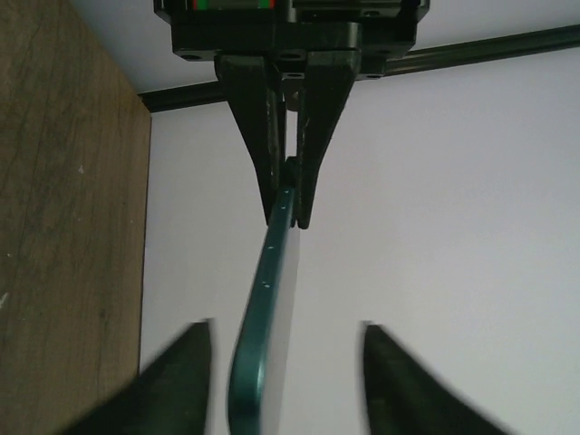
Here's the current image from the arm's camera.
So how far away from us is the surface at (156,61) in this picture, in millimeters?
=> About 634mm.
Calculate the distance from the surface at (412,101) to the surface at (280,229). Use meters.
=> It comes to 0.633m.
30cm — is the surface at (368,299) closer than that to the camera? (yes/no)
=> no
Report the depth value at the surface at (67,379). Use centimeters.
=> Its depth is about 35.9cm.
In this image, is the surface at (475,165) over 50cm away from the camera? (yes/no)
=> yes
